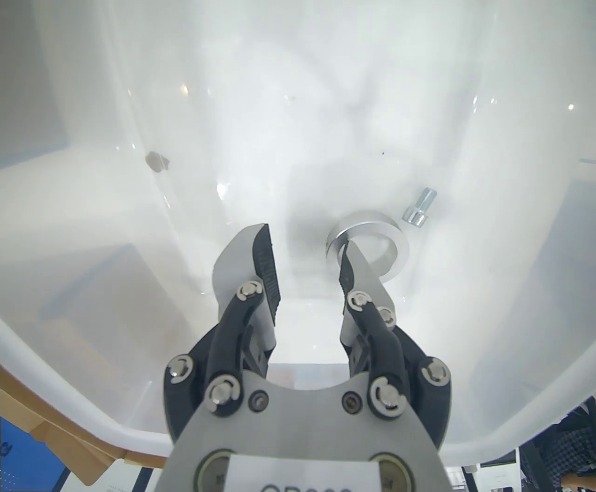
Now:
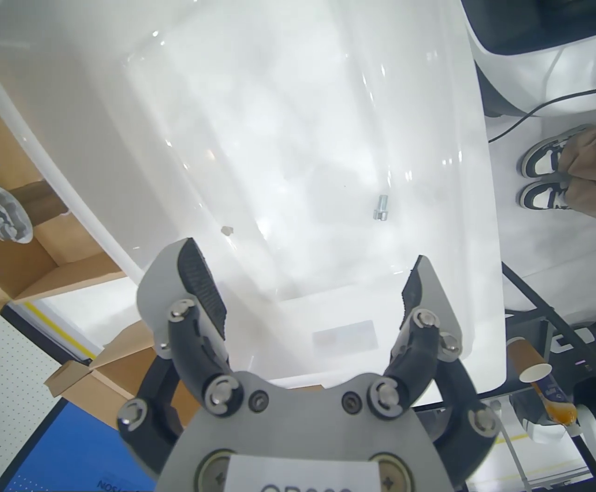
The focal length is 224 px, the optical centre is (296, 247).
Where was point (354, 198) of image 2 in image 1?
[388, 182]
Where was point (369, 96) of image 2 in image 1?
[483, 25]
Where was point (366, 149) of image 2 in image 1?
[440, 110]
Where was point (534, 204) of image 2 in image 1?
hidden
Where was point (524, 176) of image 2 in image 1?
hidden
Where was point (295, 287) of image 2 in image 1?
hidden
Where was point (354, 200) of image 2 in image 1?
[386, 185]
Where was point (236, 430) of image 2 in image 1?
on the gripper
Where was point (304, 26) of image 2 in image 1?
out of view
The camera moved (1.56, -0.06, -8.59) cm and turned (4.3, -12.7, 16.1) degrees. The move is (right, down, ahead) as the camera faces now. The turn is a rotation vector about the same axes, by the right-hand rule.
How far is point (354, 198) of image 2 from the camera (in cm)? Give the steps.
Match in image 1: (388, 182)
Lens distortion: small
Without the rotation = (388, 182) rotated by (-4.3, 12.7, -16.1) degrees = (426, 161)
Parallax in x = 426 - 354 = 72 px
Pixels from centre = 426 - 296 = 130 px
Depth = (focal length * move right - pixels from centre * move ahead) / parallax = (224 * 1.56 - 130 * (-8.59)) / 72 = (349.44 - (-1116.7)) / 72 = 1466.14 / 72 = 20.4 cm
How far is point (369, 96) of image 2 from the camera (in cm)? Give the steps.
Match in image 1: (483, 25)
Lens distortion: too large to triangulate
Depth: about 16.1 cm
